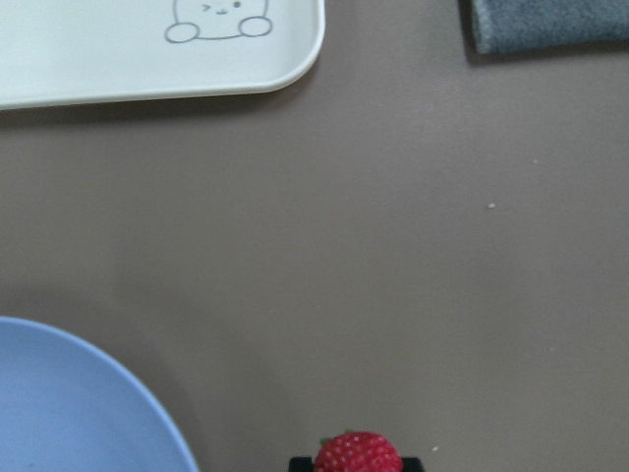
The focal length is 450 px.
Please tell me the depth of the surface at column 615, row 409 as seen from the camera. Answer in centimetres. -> 19.6 cm
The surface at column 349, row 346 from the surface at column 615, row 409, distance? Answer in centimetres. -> 11.8 cm
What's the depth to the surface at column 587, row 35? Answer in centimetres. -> 20.9 cm
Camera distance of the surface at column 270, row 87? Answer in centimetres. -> 22.6 cm
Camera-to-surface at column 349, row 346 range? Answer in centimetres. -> 21.0 cm
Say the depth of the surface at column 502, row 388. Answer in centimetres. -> 20.1 cm
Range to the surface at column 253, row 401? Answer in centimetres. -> 21.1 cm
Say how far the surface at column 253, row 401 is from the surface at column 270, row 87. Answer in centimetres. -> 15.2 cm
